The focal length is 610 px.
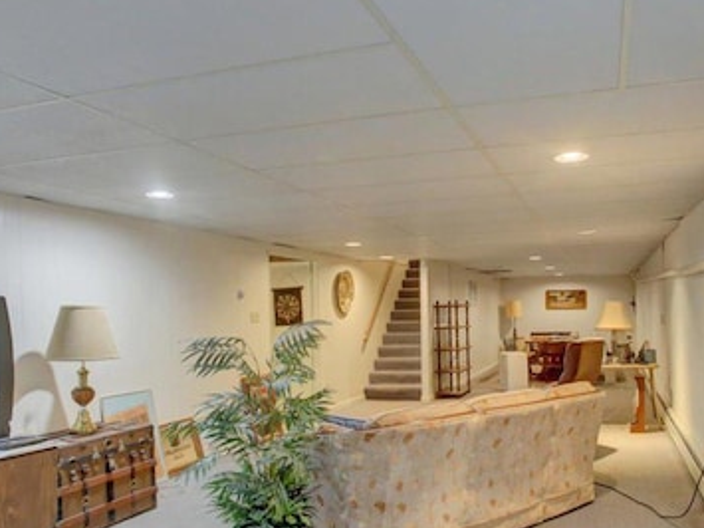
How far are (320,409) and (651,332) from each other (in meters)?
7.34

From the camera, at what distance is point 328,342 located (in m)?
7.86

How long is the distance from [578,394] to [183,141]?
2857mm

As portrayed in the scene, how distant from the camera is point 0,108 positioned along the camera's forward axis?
2.40 metres

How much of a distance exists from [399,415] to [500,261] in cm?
676

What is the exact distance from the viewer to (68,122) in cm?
254

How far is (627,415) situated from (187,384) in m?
5.10

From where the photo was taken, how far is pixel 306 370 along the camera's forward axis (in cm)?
300

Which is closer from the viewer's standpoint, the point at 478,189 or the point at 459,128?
the point at 459,128

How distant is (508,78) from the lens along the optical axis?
205cm

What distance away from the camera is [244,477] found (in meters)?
2.80

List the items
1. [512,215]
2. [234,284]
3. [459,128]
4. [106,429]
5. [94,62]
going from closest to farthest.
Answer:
[94,62] → [459,128] → [106,429] → [512,215] → [234,284]

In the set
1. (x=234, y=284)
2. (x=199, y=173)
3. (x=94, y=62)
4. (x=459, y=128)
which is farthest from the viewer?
(x=234, y=284)

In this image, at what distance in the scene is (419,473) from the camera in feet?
9.96

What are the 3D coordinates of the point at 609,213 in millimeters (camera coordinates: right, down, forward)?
(2098, -402, 4822)

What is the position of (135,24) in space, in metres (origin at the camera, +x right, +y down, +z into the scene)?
(-0.56, -0.62, 1.72)

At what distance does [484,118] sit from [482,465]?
191 centimetres

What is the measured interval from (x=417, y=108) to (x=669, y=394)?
5602 millimetres

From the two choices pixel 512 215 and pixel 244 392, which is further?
pixel 512 215

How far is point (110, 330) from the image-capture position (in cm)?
418

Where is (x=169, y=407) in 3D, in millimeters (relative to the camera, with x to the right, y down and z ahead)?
(-1519, 1226, 5164)

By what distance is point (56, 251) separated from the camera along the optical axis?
14.2 ft

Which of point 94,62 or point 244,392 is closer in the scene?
point 94,62
